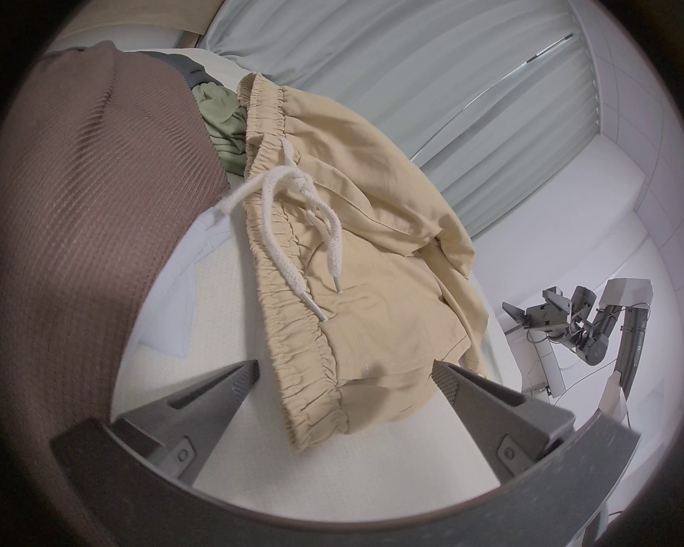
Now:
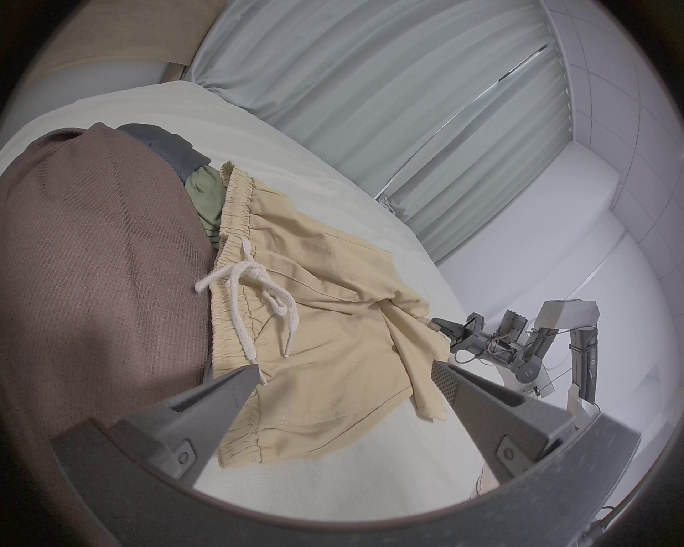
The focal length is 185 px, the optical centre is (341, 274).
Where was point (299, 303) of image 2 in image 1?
[347, 230]
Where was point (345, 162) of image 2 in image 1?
hidden
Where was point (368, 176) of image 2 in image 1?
hidden
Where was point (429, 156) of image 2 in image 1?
[457, 132]
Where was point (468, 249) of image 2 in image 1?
[492, 235]
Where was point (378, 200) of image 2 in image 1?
hidden
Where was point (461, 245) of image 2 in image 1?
[485, 230]
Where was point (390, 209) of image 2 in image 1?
hidden
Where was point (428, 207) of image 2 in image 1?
[453, 186]
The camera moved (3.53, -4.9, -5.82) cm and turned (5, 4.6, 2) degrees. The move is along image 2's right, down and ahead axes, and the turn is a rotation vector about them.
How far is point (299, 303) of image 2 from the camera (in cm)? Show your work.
Match in image 1: (347, 230)
Lens distortion: small
Without the rotation = (347, 230) rotated by (-5, -4.6, -2) degrees = (331, 247)
Disparity in y = 247 - 303 = -56 px
Pixels from centre = 247 - 274 = -27 px
Depth = (focal length · move down - pixels from centre · move ahead) / disparity = (185 · (-4.9) - (-27) · (-5.82)) / (-56) = (-906.5 - 157.14) / (-56) = -1063.64 / (-56) = 19.0 cm
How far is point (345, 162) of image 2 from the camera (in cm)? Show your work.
Match in image 1: hidden, so can't triangulate
Estimated depth ≈ 109.4 cm
